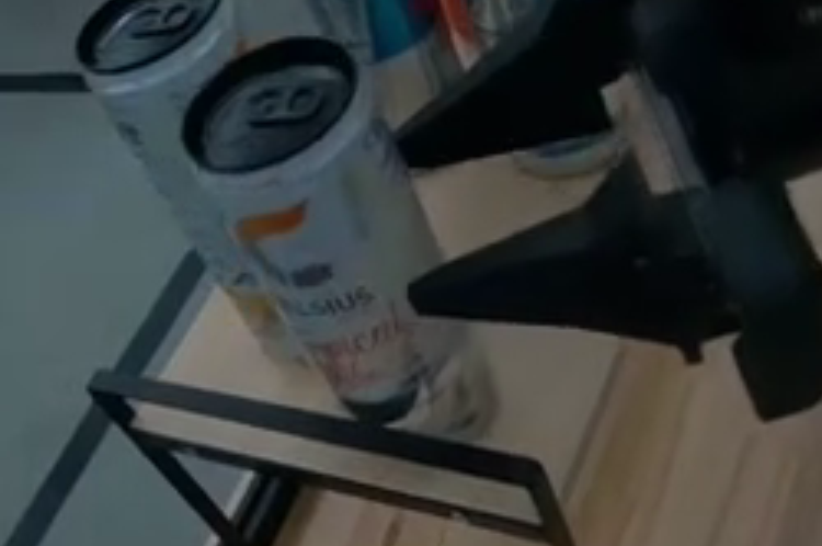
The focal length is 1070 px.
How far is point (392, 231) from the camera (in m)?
0.343
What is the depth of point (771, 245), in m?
0.227
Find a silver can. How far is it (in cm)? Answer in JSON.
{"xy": [290, 143], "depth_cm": 30.1}
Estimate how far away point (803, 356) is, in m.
0.239
